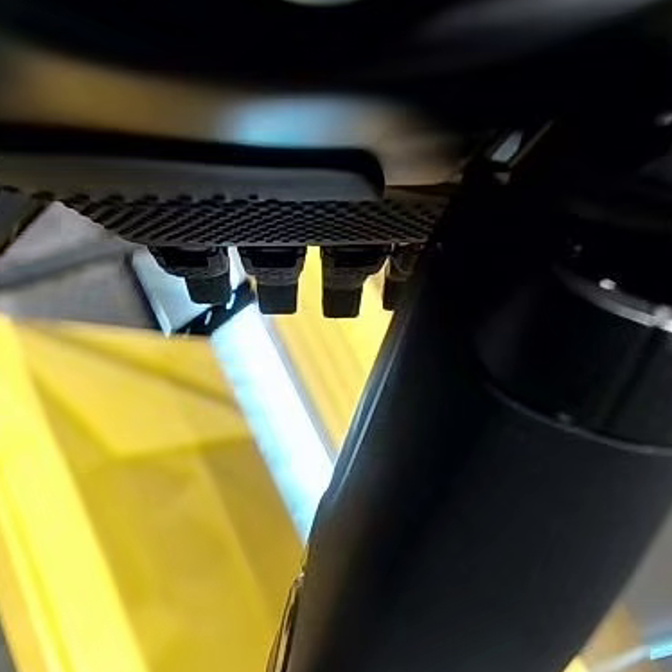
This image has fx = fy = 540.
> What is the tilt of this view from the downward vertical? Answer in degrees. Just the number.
68
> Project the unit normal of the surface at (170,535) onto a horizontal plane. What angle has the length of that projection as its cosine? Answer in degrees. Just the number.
89
